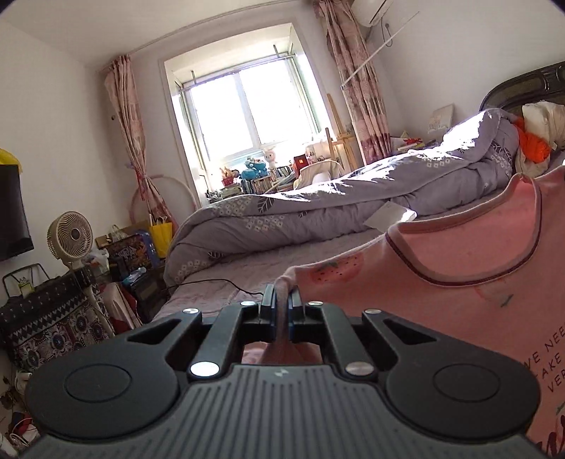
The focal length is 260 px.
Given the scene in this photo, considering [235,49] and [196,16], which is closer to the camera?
[196,16]

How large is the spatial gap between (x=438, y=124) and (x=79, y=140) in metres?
3.046

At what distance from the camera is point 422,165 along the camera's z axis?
94.3 centimetres

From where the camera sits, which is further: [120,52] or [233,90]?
[233,90]

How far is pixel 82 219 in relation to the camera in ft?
3.673

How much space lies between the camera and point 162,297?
1.853 m

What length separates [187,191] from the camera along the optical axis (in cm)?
240.8

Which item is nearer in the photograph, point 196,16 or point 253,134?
point 196,16

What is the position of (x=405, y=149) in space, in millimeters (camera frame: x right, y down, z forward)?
(1026, -680, 1990)

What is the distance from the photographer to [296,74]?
9.007ft

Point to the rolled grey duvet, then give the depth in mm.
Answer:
[318, 215], 955 mm

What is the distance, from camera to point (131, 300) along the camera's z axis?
1.510m

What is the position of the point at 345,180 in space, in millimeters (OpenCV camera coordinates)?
(244, -196, 1024)

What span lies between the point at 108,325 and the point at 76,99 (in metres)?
2.045

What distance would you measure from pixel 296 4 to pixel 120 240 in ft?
9.524

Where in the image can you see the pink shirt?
[470,282]

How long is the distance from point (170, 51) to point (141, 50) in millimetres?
364

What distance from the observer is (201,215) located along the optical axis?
1025 millimetres

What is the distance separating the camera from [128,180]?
89.63 inches
